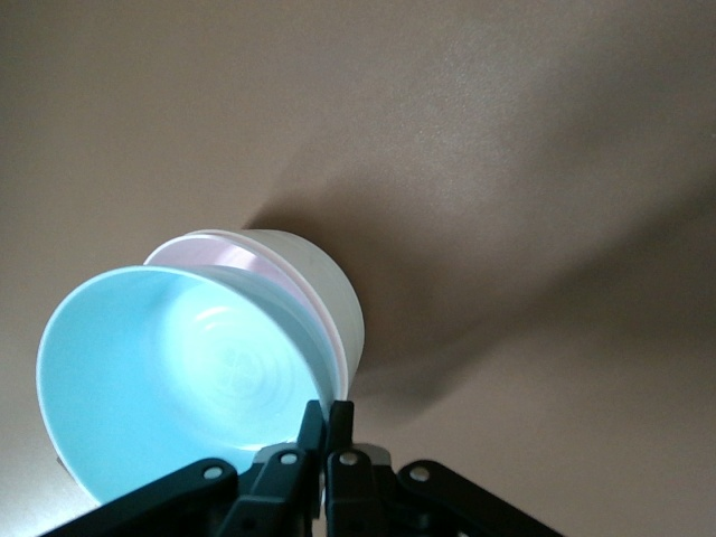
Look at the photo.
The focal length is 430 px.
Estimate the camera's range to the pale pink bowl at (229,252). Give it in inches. Roughly 7.5 in
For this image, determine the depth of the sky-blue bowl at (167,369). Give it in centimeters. Roughly 19.9 cm
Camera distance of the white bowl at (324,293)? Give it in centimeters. Roughly 18.3 cm
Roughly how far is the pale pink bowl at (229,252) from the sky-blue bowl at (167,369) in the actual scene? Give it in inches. Roughly 2.5 in
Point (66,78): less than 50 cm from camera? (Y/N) Y
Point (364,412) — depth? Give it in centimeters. Roughly 24.3 cm
